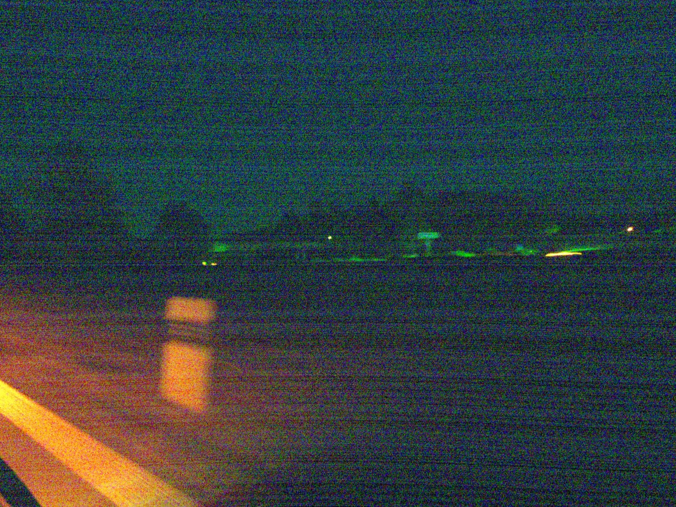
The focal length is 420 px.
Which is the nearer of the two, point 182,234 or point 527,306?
point 527,306

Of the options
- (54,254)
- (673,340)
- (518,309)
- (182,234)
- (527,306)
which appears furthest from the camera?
(182,234)

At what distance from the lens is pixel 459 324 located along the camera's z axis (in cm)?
903

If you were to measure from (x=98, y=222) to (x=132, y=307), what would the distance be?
24388mm

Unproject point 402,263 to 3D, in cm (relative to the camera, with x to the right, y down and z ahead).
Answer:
(711, 102, 4645)

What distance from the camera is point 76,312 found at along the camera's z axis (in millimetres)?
11745

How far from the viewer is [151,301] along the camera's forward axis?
16.1 metres

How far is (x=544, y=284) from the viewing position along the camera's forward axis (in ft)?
64.0

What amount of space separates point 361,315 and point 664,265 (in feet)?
70.0

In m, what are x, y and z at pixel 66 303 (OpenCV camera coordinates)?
(-9.61, 1.73, 14.68)

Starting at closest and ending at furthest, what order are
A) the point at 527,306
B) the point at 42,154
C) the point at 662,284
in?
the point at 527,306 < the point at 662,284 < the point at 42,154

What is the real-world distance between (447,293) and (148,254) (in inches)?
2074

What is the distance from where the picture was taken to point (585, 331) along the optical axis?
25.5 feet

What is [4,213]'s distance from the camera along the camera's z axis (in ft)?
218

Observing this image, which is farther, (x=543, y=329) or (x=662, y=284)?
(x=662, y=284)

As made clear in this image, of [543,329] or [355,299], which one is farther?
[355,299]

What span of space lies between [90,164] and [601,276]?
37.1 metres

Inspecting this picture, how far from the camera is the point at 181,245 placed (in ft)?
216

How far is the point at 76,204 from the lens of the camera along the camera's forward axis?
33971mm

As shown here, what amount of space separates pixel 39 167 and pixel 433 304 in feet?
117

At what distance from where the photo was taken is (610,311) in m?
10.1

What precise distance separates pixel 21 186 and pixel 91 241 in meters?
6.53

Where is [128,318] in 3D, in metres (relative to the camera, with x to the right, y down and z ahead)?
(-5.40, 1.64, 10.73)
